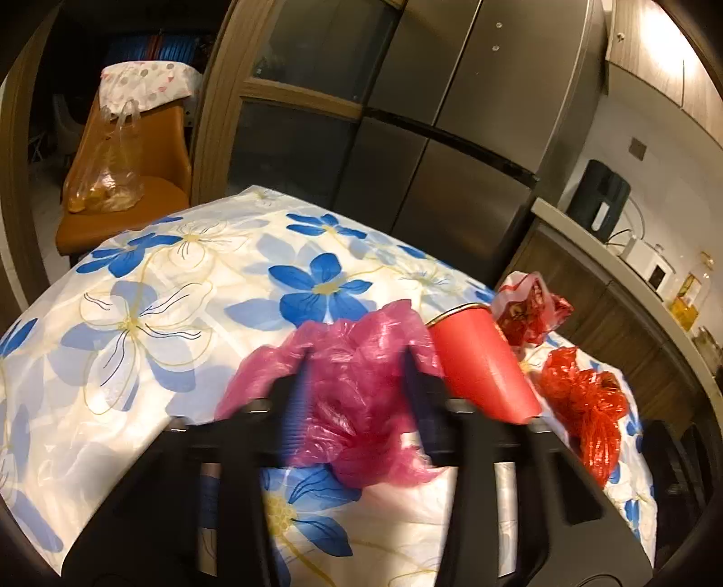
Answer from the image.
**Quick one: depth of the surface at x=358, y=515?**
9.6 centimeters.

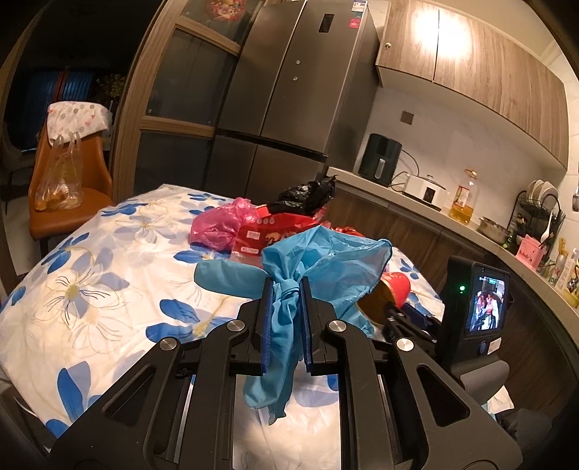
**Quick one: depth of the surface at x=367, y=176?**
124.1 centimeters.

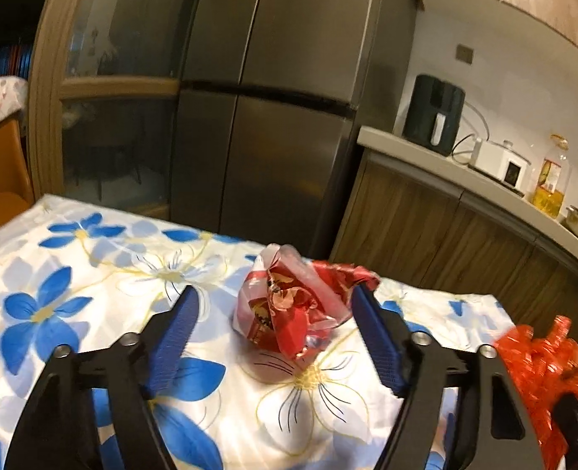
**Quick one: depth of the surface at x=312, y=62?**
54.6 centimeters.

